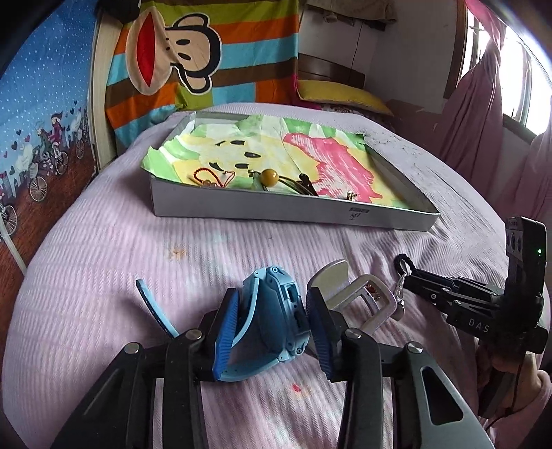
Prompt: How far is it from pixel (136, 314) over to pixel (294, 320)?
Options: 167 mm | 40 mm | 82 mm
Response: 82 mm

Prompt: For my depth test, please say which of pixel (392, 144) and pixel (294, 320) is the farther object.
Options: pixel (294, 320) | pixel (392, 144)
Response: pixel (392, 144)

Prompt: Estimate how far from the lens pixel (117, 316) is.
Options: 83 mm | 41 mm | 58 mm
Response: 83 mm

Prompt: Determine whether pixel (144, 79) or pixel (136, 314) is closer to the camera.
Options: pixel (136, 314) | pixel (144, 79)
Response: pixel (136, 314)

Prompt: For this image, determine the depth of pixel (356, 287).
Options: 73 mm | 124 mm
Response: 124 mm

